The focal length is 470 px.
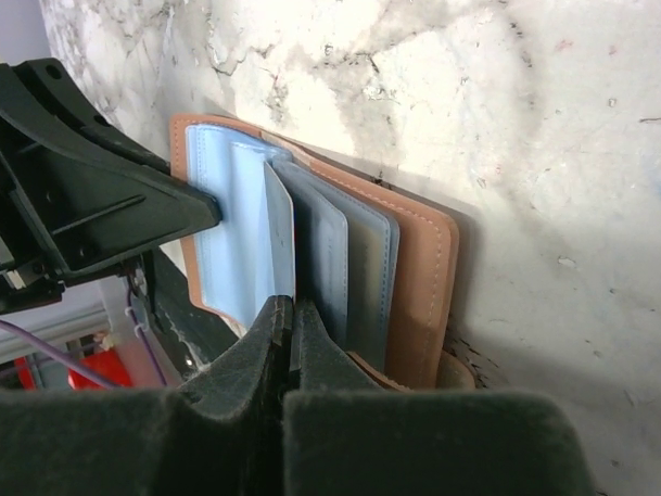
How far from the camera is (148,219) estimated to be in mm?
214

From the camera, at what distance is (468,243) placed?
0.381ft

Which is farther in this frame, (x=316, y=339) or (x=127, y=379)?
(x=127, y=379)

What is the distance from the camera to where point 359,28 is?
127mm

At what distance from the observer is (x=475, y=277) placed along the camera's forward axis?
117mm

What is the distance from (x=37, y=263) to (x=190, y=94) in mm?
111

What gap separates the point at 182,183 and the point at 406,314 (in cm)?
12.8

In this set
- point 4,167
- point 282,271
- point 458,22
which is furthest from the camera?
point 4,167

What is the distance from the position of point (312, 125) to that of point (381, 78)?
1.48 inches

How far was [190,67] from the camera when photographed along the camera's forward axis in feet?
0.741

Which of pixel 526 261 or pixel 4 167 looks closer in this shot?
pixel 526 261

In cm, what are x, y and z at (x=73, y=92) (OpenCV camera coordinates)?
(-12.9, -7.8, 22.9)

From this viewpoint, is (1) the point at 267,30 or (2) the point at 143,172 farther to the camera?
(2) the point at 143,172

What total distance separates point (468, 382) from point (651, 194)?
2.62 inches

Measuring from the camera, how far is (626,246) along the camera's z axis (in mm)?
87

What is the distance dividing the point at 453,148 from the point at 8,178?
195 millimetres

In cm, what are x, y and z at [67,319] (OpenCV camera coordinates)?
(-42.5, 11.6, 74.0)

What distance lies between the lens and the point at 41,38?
1.975 feet

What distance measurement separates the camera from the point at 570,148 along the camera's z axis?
0.295 ft

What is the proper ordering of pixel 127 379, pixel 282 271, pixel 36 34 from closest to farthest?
pixel 282 271 → pixel 36 34 → pixel 127 379

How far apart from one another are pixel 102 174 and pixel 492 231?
17.2cm

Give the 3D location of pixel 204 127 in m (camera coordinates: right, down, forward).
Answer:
(-0.054, -0.052, 0.201)

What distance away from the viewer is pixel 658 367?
0.088 metres
